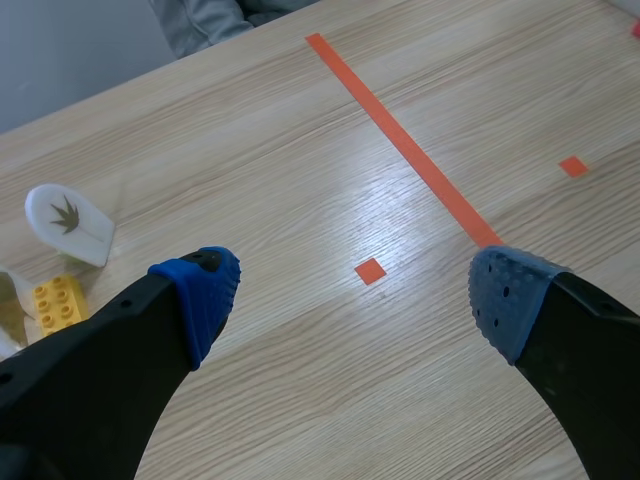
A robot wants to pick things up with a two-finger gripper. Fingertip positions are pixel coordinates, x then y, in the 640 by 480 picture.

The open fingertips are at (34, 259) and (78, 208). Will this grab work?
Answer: No

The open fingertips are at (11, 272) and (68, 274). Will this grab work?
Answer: No

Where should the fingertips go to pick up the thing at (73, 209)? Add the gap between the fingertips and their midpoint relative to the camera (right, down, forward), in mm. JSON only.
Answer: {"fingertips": [[50, 261], [73, 181]], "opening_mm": 76, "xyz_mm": [-209, -23, 312]}

